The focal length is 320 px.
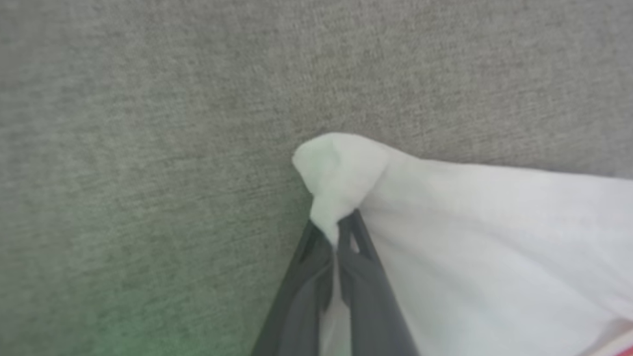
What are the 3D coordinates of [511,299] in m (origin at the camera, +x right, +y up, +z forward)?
(0.060, -0.038, 0.091)

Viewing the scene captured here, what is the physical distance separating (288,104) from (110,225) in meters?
0.052

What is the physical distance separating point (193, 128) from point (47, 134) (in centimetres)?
3.3

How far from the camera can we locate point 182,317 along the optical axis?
0.083 meters

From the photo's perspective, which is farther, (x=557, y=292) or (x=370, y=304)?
(x=557, y=292)

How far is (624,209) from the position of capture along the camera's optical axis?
94 mm

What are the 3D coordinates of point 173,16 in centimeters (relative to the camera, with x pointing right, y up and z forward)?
(-3.5, 4.0, 8.3)

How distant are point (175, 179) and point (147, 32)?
3.6 cm

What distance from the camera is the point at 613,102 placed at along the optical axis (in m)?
0.094

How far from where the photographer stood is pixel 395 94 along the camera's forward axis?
87 mm

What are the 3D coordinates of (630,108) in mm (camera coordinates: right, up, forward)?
(105, 24, 95)

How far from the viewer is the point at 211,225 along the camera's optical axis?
83 mm

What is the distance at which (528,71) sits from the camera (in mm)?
91

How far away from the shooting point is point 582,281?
0.304 ft

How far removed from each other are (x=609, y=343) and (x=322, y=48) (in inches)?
5.23

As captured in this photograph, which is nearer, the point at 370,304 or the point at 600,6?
the point at 370,304

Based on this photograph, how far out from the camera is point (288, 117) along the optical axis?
0.277 feet

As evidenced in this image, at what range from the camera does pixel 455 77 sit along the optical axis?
0.088 metres

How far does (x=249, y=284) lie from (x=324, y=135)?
43 millimetres

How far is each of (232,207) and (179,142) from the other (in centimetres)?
2.0
